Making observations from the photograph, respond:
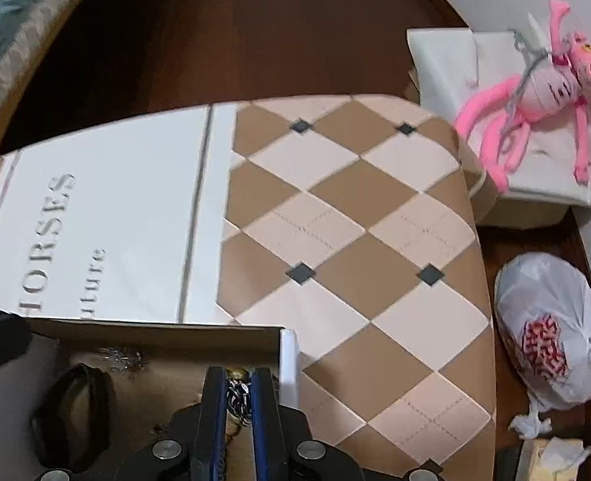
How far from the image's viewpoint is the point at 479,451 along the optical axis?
17.4 cm

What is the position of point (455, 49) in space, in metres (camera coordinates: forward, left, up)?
(0.656, -0.357, 0.417)

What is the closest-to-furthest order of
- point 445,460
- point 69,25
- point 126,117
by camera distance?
point 445,460
point 126,117
point 69,25

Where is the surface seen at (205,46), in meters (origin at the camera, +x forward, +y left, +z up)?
(1.049, 0.267, 0.647)

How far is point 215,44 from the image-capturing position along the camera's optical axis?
1.047m

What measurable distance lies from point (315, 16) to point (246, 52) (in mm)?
303

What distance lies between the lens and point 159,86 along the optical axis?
98.2 centimetres

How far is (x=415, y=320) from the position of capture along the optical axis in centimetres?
21.2

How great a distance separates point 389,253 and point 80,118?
1.107m

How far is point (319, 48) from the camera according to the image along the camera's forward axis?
3.287 feet

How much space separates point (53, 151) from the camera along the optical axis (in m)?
0.298

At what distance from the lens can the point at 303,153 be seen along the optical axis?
0.268 metres

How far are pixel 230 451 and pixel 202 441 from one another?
134 millimetres

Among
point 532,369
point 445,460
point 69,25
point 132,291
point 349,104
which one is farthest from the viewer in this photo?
point 69,25

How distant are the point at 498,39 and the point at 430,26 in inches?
19.80

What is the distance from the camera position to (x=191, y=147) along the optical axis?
279 millimetres

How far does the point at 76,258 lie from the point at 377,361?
0.759ft

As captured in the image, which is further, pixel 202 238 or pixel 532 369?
pixel 532 369

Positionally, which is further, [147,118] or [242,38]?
[242,38]

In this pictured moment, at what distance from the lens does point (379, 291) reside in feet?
0.725

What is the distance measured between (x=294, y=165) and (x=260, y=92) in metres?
0.758

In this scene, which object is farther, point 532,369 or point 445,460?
point 532,369

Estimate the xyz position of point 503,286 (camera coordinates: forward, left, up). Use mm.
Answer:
(599, -394, -72)
